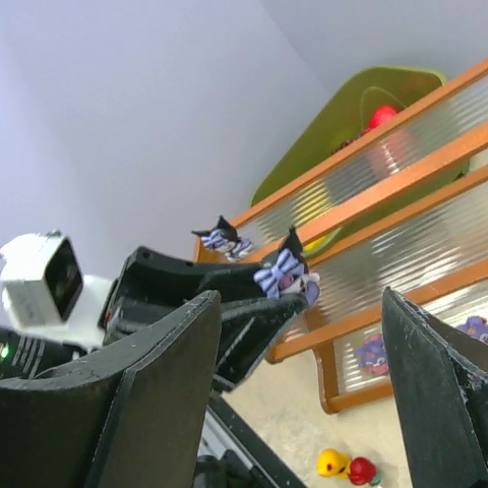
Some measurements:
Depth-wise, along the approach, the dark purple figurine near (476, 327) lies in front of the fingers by 166 millimetres.
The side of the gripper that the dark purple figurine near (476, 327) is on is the right.
